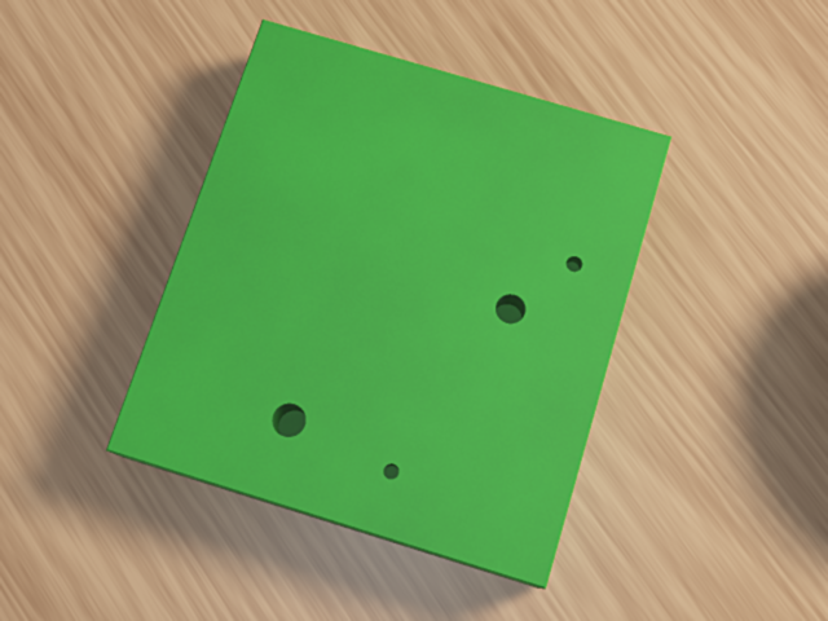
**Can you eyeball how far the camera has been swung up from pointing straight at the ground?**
roughly 12°

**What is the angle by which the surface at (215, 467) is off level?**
roughly 0°

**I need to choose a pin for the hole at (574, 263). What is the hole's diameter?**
roughly 0.4cm

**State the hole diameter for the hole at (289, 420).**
roughly 0.9cm

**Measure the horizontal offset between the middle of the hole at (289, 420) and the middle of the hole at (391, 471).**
roughly 3.0cm

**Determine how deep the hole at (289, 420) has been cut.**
roughly 1.5cm

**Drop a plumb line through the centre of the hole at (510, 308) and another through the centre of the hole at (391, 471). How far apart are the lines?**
roughly 5.3cm

